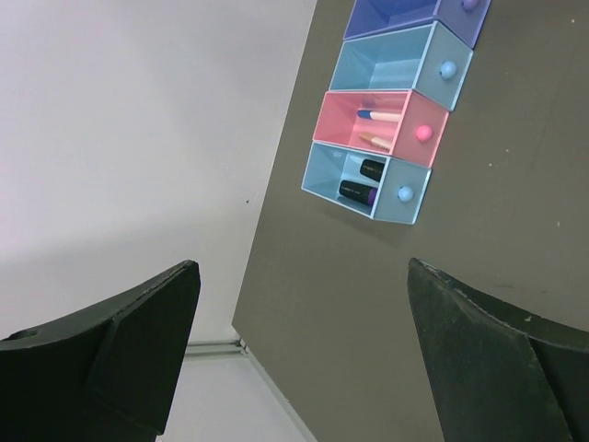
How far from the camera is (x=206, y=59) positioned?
2.173ft

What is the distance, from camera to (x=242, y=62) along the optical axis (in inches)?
27.46

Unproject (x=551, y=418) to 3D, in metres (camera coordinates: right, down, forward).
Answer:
(0.045, 0.035, 0.064)

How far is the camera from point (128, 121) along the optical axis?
624mm

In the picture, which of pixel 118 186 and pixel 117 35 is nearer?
pixel 117 35

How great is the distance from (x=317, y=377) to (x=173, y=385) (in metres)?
0.491

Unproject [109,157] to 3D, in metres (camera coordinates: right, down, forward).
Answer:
(-0.331, -0.111, 0.625)

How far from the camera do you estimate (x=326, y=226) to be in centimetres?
60.5

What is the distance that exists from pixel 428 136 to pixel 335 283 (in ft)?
0.860

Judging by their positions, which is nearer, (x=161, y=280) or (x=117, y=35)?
(x=161, y=280)

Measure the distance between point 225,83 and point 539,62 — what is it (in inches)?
20.45

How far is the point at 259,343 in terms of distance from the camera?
0.731m

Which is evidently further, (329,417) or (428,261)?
(329,417)

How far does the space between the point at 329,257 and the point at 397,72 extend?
0.296 meters

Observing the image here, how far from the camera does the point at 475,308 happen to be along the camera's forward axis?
0.091 meters

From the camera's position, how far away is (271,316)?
708 millimetres

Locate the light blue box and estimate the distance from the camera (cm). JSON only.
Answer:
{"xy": [396, 64], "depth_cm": 51.7}

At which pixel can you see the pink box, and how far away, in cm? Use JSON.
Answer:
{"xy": [382, 129], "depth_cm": 52.0}

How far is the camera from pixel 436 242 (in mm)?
428
